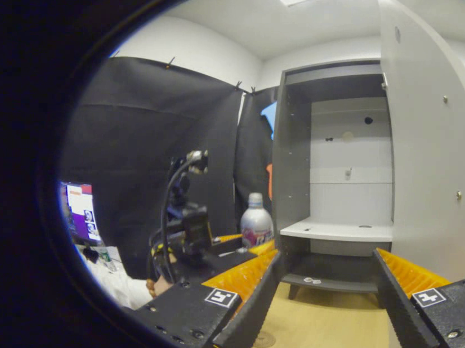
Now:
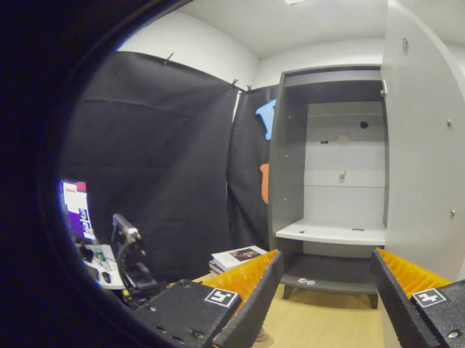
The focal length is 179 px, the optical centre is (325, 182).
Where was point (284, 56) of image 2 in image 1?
[286, 57]
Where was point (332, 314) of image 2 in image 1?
[339, 314]
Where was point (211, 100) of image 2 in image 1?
[216, 102]
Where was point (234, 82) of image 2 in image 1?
[238, 84]
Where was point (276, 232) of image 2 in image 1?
[281, 230]
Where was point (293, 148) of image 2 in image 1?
[297, 145]
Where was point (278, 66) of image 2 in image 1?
[281, 66]
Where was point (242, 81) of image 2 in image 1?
[246, 83]
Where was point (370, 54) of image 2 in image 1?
[370, 50]
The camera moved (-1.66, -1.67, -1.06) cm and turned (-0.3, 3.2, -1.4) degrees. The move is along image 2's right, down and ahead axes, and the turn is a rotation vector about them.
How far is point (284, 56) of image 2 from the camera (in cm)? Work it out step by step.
Same point in image 1: (286, 57)
Lens distortion: too large to triangulate
Estimated depth: about 138.4 cm
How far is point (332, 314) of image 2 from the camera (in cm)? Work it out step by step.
Same point in image 1: (339, 314)
Lens distortion: too large to triangulate
Estimated depth: about 43.7 cm
